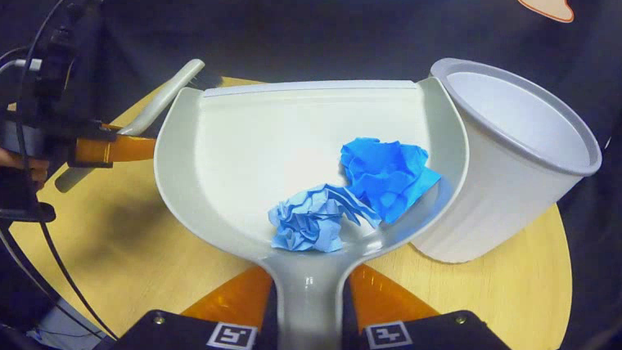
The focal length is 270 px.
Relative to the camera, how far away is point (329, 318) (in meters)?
0.101

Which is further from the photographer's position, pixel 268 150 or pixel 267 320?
pixel 268 150

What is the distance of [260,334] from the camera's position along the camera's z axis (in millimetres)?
78

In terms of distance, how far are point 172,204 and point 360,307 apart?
0.112 metres

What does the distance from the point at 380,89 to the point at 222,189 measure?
0.141m

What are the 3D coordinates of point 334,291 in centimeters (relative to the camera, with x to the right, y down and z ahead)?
(1.1, 6.3, 11.3)

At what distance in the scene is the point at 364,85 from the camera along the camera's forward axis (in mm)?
182

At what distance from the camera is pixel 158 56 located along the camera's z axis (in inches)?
27.29

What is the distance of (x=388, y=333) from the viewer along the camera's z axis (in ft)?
0.234

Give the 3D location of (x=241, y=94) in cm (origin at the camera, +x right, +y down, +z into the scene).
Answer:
(-5.4, -6.9, 18.7)

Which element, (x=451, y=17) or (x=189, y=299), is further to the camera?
(x=451, y=17)

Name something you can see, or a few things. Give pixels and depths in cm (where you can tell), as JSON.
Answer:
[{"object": "dustpan", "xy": [245, 150], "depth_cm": 18.0}, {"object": "white bin", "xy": [515, 174]}, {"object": "desk", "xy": [146, 256]}]

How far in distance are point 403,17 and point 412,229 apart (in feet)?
1.885

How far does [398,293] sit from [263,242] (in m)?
0.089

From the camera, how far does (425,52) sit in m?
0.518

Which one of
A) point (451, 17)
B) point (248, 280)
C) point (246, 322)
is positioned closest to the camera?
point (246, 322)

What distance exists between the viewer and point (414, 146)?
0.519 feet

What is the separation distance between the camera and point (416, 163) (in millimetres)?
155
